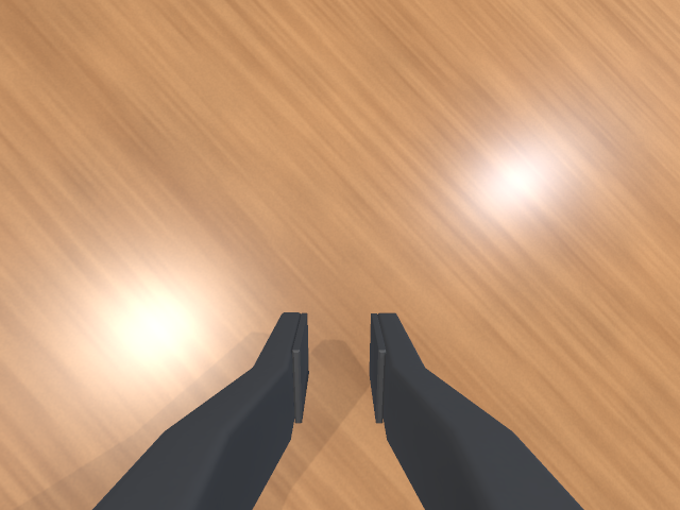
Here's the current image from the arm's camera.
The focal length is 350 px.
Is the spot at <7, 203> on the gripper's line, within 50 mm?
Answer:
No
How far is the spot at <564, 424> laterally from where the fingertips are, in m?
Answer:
Roughly 0.073 m right.
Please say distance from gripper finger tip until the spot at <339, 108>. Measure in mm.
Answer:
The gap is 79 mm.
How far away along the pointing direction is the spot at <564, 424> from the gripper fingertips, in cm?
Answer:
The spot at <564, 424> is 0.5 cm ahead.
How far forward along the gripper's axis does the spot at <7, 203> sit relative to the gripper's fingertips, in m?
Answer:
Around 0.011 m to go.
